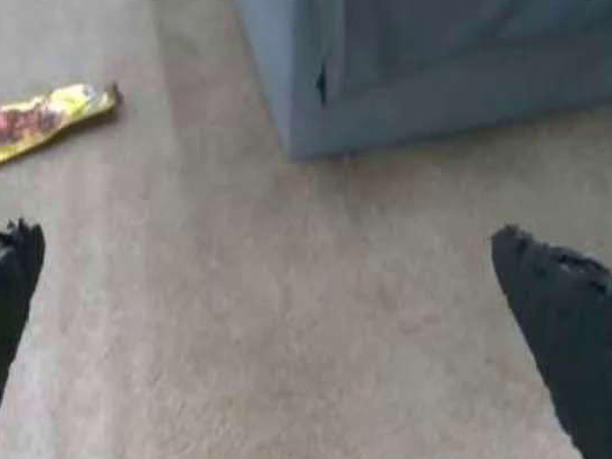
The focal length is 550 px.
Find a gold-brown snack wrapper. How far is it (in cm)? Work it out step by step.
Pixel: (3, 133)
Opposite edges: (20, 102), (39, 147)
Apparent span = sqrt((39 - 20)**2 + (147 - 102)**2) = 49 px
True span ~ 5.9 cm
Depth = focal length * true span / apparent span = 550 * 5.9 / 49 = 66.2 cm
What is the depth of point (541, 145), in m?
0.598
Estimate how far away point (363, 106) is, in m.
0.566
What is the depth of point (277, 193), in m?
0.579
